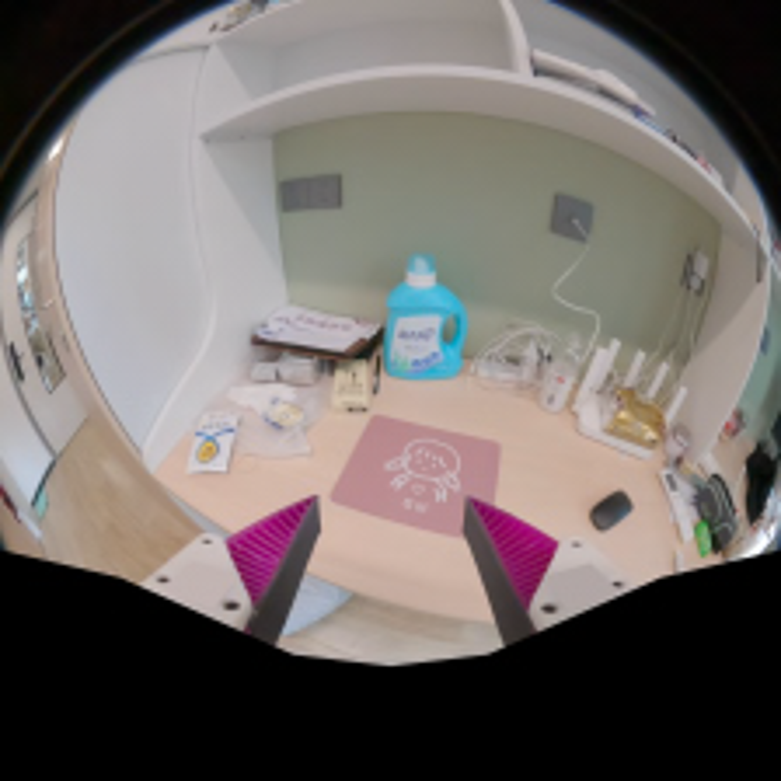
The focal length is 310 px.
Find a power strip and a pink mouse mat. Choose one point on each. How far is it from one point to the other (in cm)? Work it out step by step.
Power strip: pixel (556, 388), depth ≈ 57.5 cm
Pink mouse mat: pixel (413, 475), depth ≈ 50.6 cm
Offset across the image ≈ 34.2 cm
Depth offset = 57.5 − 50.6 = 6.9 cm
Distance = √(offset across the image² + depth offset²) = √(34.2² + 6.9²) = 34.9 cm
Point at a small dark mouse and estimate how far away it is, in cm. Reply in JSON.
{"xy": [611, 510], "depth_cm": 39.7}
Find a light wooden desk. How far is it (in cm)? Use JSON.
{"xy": [385, 580], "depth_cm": 36.7}
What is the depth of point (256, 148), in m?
0.49
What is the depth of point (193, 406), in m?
0.57
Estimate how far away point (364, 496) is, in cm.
47.4
